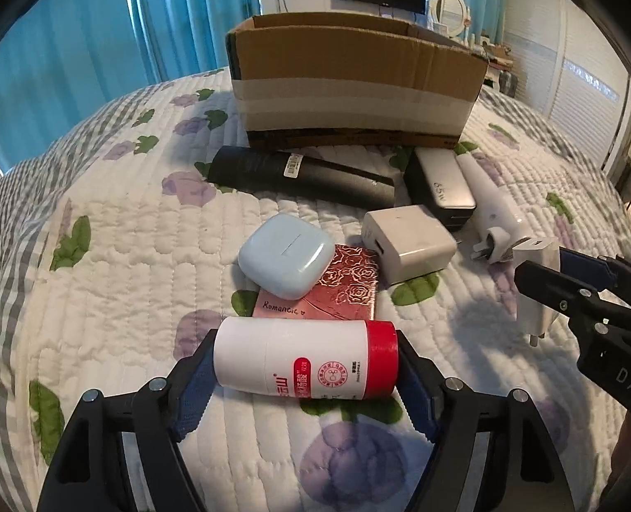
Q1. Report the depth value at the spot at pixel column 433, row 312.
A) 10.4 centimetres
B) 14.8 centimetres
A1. B)

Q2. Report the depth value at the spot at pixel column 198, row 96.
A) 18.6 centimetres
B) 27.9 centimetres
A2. B)

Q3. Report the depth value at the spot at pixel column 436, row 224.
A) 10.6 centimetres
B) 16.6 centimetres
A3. B)

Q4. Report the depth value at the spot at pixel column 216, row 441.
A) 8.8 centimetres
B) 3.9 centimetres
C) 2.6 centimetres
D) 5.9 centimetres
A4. A)

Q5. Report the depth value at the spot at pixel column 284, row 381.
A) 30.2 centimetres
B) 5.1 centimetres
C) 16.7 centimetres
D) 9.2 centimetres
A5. D)

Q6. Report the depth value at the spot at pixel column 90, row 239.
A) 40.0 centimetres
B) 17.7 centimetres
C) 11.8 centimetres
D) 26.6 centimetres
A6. C)

